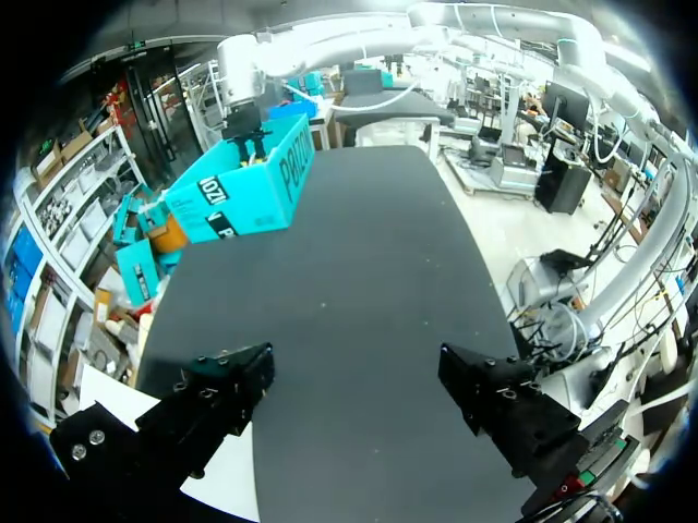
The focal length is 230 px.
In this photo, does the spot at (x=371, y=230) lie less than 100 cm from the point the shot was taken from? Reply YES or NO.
YES
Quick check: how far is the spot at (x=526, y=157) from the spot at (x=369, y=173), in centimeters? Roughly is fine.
184 cm
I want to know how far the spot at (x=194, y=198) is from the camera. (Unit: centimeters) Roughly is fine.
38 cm
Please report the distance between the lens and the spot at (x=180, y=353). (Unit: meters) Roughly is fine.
0.30 m
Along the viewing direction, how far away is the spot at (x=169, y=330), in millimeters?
333 mm
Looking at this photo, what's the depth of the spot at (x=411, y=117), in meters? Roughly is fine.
1.08 m
